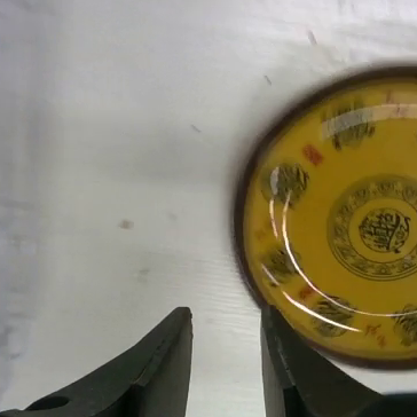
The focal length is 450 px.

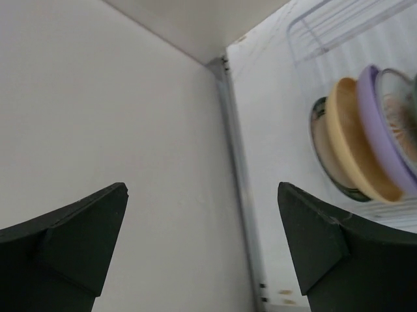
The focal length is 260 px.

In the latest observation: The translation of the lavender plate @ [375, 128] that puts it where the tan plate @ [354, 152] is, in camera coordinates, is 13mm left, 27mm down and 21mm forward.
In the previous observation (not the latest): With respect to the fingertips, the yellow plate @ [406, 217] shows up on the right side of the frame.
